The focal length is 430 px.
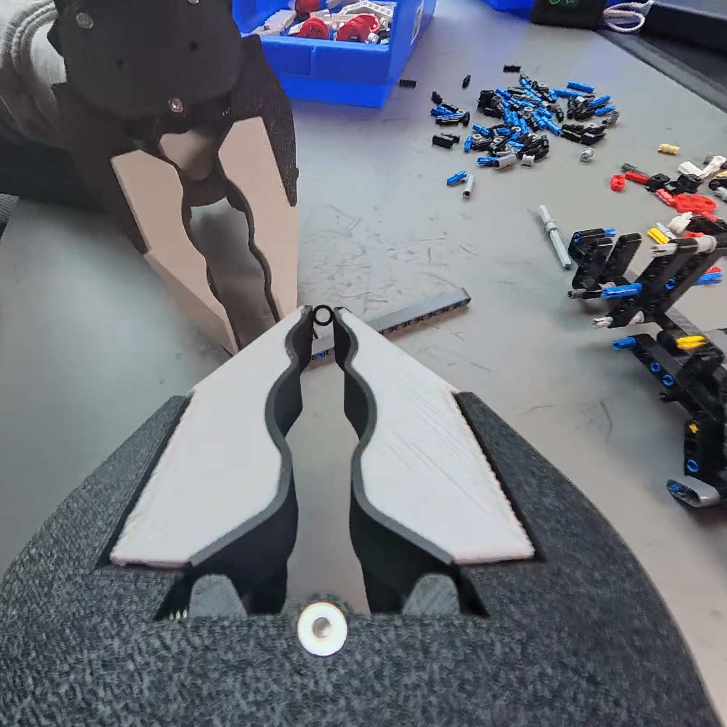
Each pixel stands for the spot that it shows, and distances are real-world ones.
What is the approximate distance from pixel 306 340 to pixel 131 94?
13.4 centimetres

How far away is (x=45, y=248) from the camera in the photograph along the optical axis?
0.863ft

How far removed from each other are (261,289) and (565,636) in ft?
0.735

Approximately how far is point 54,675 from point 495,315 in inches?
9.15

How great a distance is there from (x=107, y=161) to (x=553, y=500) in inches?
7.85

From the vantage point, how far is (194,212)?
0.291 m

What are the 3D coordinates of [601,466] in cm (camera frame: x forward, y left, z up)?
(19.5, -10.1, -4.3)

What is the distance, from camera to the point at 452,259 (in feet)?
0.884

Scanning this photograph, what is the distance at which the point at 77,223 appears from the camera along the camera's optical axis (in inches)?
10.96

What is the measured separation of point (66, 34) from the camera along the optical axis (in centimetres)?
15.4

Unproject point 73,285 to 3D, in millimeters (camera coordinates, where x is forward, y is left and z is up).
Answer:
(244, 178, 48)

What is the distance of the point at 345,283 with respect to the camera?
253 millimetres

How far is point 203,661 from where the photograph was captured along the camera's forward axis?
4.8cm

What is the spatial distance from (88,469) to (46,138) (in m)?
0.246

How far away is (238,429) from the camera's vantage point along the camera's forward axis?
0.277 ft

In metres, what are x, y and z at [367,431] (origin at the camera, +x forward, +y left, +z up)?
(0.091, 0.000, -0.014)

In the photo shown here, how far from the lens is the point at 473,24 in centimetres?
51.1

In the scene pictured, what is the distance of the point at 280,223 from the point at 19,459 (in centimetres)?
16.0
